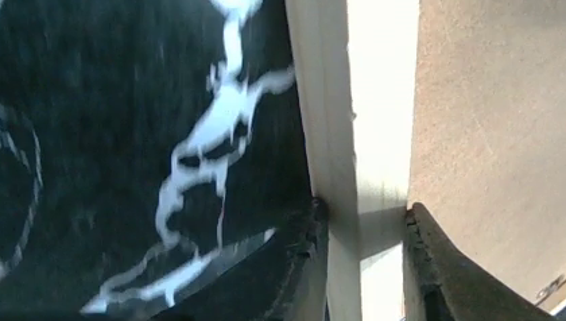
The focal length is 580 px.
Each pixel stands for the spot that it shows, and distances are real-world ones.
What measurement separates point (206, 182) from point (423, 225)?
0.151ft

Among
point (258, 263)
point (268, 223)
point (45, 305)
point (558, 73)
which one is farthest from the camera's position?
point (558, 73)

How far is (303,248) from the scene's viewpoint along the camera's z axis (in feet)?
0.348

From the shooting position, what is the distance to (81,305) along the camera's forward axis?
131 mm

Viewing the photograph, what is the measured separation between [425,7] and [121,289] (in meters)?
0.090

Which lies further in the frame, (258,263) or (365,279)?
(365,279)

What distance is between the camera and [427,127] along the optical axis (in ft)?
0.498

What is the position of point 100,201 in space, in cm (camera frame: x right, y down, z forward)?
(-3.3, 0.7, 11.5)

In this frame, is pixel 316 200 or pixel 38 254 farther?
pixel 316 200

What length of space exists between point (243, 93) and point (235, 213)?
0.113 ft

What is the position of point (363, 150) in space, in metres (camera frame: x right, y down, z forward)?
(0.017, -0.002, 0.122)

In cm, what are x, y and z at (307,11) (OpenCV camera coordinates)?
(0.5, -2.7, 10.3)

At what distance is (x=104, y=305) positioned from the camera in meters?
0.135

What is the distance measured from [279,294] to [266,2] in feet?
0.166

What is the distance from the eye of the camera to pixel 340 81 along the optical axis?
110mm

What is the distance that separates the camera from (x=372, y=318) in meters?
0.177

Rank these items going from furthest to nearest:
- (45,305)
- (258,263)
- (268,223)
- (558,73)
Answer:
(558,73) → (268,223) → (45,305) → (258,263)

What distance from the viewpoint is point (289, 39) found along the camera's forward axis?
11.2cm

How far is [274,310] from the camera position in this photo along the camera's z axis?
0.257 ft

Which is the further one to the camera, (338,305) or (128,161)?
(338,305)

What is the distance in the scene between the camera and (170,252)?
0.135 metres

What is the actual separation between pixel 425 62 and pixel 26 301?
0.097m
